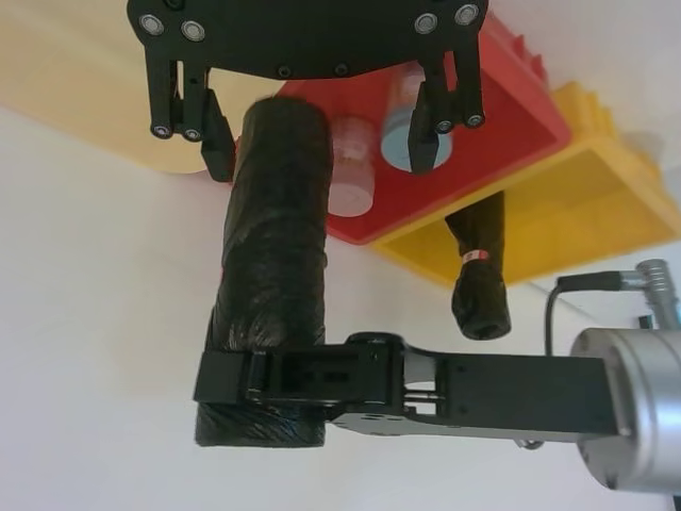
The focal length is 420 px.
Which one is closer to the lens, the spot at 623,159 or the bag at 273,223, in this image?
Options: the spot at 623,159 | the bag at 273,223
the bag at 273,223

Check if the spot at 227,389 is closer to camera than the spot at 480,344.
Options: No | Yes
Yes

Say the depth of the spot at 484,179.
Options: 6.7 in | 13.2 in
13.2 in

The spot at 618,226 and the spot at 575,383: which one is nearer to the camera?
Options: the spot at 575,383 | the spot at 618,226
the spot at 575,383

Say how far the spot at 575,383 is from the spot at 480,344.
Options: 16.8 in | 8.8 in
16.8 in

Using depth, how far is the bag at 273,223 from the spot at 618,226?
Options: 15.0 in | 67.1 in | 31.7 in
15.0 in

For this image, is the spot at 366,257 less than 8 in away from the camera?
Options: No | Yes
No

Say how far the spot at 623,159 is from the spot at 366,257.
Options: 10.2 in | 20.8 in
10.2 in

